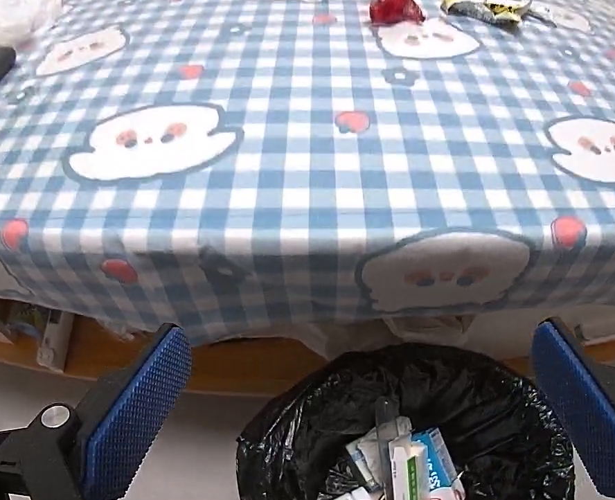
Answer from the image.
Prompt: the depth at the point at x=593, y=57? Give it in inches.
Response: 13.8 inches

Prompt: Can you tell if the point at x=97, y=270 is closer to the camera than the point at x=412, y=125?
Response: yes

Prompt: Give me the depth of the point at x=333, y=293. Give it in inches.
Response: 10.0 inches

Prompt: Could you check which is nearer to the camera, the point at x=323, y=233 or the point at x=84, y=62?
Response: the point at x=323, y=233

